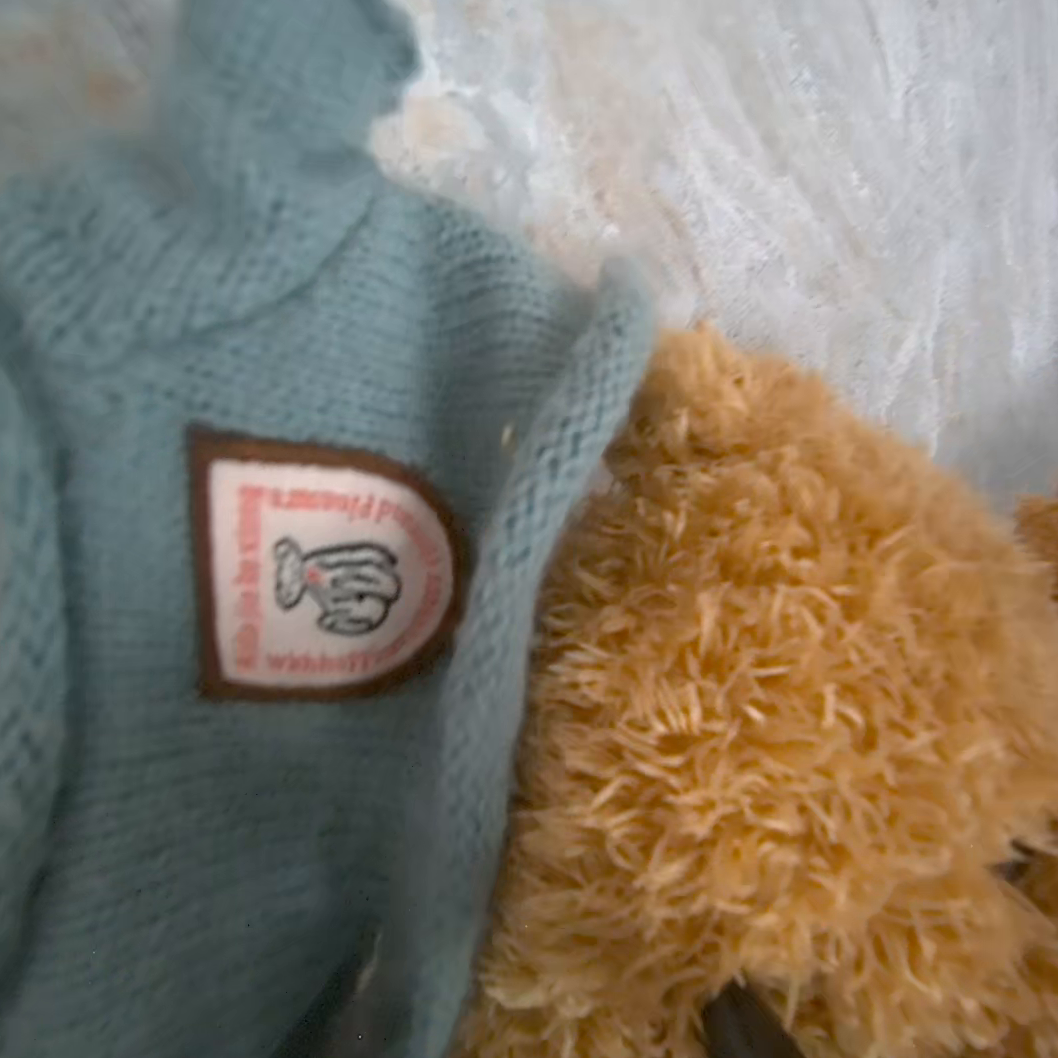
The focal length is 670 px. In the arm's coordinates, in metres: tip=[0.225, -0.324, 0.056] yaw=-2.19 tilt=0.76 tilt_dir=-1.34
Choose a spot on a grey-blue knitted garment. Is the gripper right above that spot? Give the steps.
Grey-blue knitted garment: pixel (208, 278)
Spot straight below the gripper: (525, 994)
Gap right in the image ≈ -0.042 m
Gap up in the image ≈ 0.089 m
Image right, in the arm's axes = (cos(yaw), sin(yaw)) = (cos(-2.19), sin(-2.19)) = (-0.580, -0.814)
Image up, in the arm's axes = (-sin(yaw), cos(yaw)) = (0.814, -0.580)
Move = gap right * image right + gap up * image up = -0.042 * (-0.580, -0.814) + 0.089 * (0.814, -0.580) = (0.097, -0.017) m
New position = tip + move = (0.225, -0.324) + (0.097, -0.017) = (0.322, -0.341) m
Length of the move = sqrt(0.097^2 + (-0.017)^2) = 0.098 m
Lined up (within 0.02 m)? 0.098 >= 0.02, so no
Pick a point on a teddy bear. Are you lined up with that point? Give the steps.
Teddy bear: pixel (868, 795)
Spot straight below the gripper: (525, 994)
Gap right in the image ≈ 0.028 m
Gap up in the image ≈ 0.028 m
Image right, in the arm's axes = (cos(yaw), sin(yaw)) = (cos(-2.19), sin(-2.19)) = (-0.580, -0.814)
Image up, in the arm's axes = (-sin(yaw), cos(yaw)) = (0.814, -0.580)
Move = gap right * image right + gap up * image up = 0.028 * (-0.580, -0.814) + 0.028 * (0.814, -0.580) = (0.007, -0.039) m
New position = tip + move = (0.225, -0.324) + (0.007, -0.039) = (0.232, -0.363) m
Length of the move = sqrt(0.007^2 + (-0.039)^2) = 0.040 m
Lined up (within 0.02 m)? 0.040 >= 0.02, so no
